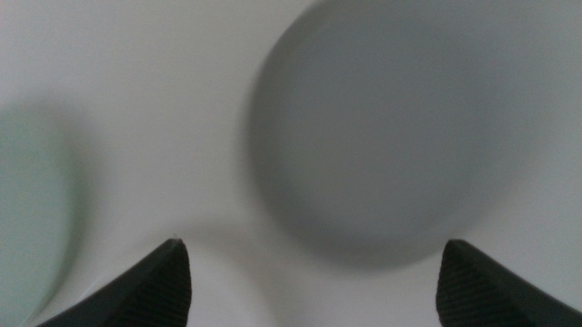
Sweeping your eyes across from the left edge, would the mint green bowl @ (26, 200) be seen after or before the midpoint? Answer: before
Is the grey bowl @ (391, 136) closer to the left or right edge of the photo? Answer: right
